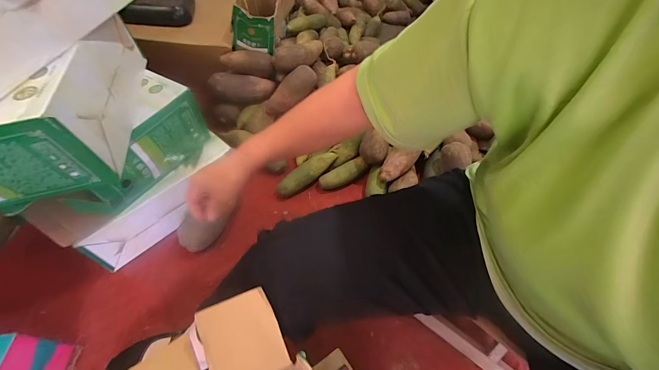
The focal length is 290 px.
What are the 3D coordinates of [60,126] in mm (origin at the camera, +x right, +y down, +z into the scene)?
(-336, -74, 361)

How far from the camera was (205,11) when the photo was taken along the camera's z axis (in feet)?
3.574

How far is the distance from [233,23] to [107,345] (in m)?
0.853

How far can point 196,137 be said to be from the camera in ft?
2.196

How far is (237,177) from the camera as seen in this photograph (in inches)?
15.20

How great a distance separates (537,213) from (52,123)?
523 millimetres

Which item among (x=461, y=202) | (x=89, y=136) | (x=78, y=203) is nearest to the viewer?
(x=461, y=202)

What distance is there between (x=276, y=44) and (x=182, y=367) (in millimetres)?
891

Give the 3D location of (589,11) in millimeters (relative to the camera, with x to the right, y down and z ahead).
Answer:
(127, -85, 141)

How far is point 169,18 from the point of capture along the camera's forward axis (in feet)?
2.994

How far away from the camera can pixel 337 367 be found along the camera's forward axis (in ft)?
1.750

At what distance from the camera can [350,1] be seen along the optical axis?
1344 mm

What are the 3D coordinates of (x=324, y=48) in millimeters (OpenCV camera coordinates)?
(-17, -439, 924)

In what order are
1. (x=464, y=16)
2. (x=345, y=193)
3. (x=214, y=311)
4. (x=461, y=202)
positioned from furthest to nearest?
(x=345, y=193) → (x=461, y=202) → (x=214, y=311) → (x=464, y=16)

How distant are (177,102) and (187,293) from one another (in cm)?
40.2

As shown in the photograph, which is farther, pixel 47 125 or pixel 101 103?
pixel 101 103

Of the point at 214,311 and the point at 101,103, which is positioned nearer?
the point at 214,311

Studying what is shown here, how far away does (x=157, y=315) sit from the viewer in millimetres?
599

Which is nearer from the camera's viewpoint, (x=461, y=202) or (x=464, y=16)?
(x=464, y=16)

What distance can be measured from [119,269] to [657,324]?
0.809 metres

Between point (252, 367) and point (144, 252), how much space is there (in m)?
0.540

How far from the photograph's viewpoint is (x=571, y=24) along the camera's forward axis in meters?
0.147

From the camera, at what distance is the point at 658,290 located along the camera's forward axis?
0.570ft
